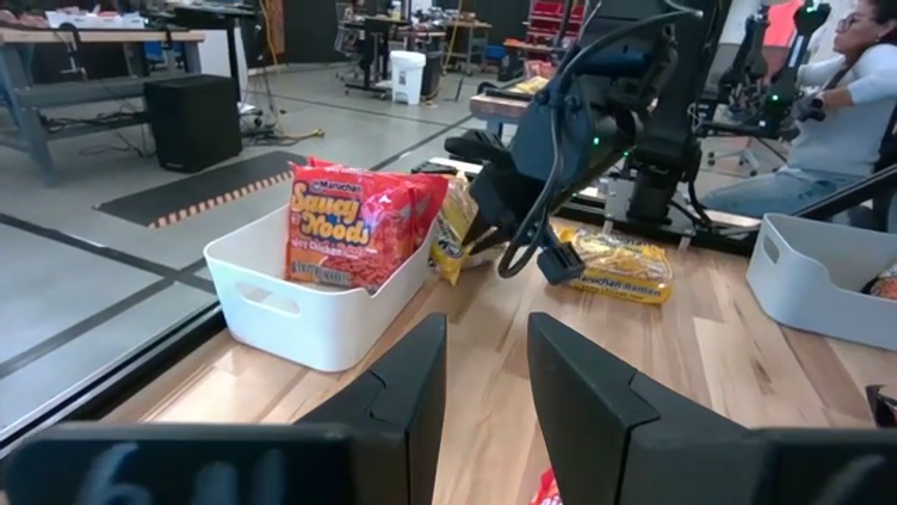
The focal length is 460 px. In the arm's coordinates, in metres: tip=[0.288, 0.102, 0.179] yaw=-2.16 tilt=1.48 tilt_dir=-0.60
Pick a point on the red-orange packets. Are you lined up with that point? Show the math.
Red-orange packets: at (356, 223)
Spot straight below the gripper: below the image
Error right in the image: about -0.094 m
Error up in the image: about 0.310 m
Image right, in the arm's axes = (cos(yaw), sin(yaw)) = (cos(-2.16), sin(-2.16)) = (-0.556, -0.831)
Image up, in the arm's axes = (-sin(yaw), cos(yaw)) = (0.831, -0.556)
Move = error right * image right + error up * image up = -0.094 * (-0.556, -0.831) + 0.310 * (0.831, -0.556) = (0.310, -0.094) m
Target = tip + move = (0.288, 0.102) + (0.310, -0.094) = (0.598, 0.008) m
Length of the move = sqrt(0.310^2 + (-0.094)^2) = 0.324 m
Lined up (within 0.02 m)? 0.324 >= 0.02, so no
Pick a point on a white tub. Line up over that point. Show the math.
White tub: at (303, 303)
Spot straight below the gripper: below the image
Error right in the image: about -0.110 m
Error up in the image: about 0.192 m
Image right, in the arm's axes = (cos(yaw), sin(yaw)) = (cos(-2.16), sin(-2.16)) = (-0.556, -0.831)
Image up, in the arm's axes = (-sin(yaw), cos(yaw)) = (0.831, -0.556)
Move = error right * image right + error up * image up = -0.110 * (-0.556, -0.831) + 0.192 * (0.831, -0.556) = (0.221, -0.015) m
Target = tip + move = (0.288, 0.102) + (0.221, -0.015) = (0.509, 0.087) m
Length of the move = sqrt(0.221^2 + (-0.015)^2) = 0.222 m
Lined up before the move (within 0.02 m)? 0.222 >= 0.02, so no
